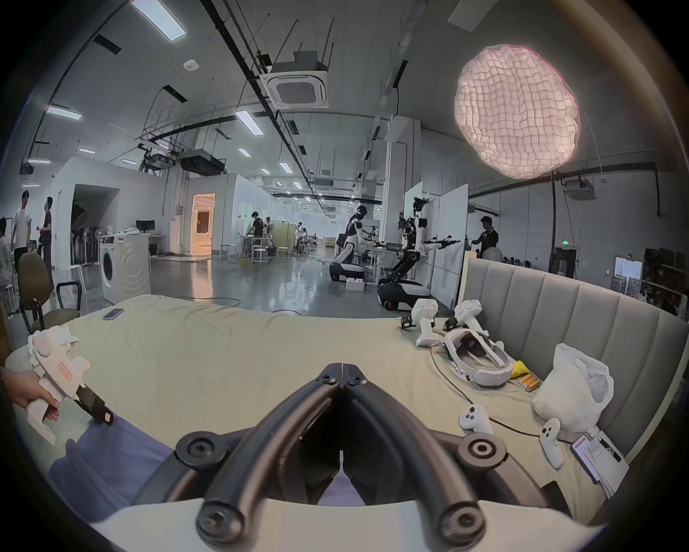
How much more remote from the camera is point <204, 259> than point <187, 304>? No need to be exact. Answer in a sentence.
Answer: That's about 14 feet.
I need the depth offset of point <441, 141> relative to point <400, 262>, please. No need to be exact. Answer in a sentence.
Answer: It's 9 feet farther away.
From where the camera sits, does point <451, 399> lie nearer than point <437, 253>?
Answer: Yes
Give me the range from the camera to point <168, 264>. No need to be exact. Tell me briefly.
Answer: Roughly 14 feet from the viewpoint.
Please determine how far apart point <441, 141> and point <168, 264> are. No need to be exact. Tell me briefly.
Answer: Close to 30 feet.
